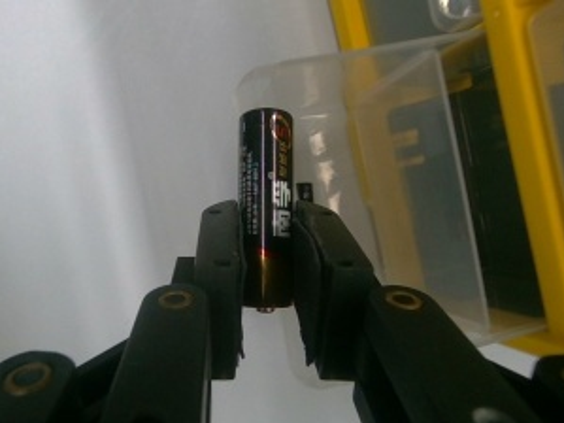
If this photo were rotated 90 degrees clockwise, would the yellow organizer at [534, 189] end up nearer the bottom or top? Bottom
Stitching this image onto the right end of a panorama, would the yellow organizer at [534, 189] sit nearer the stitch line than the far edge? No
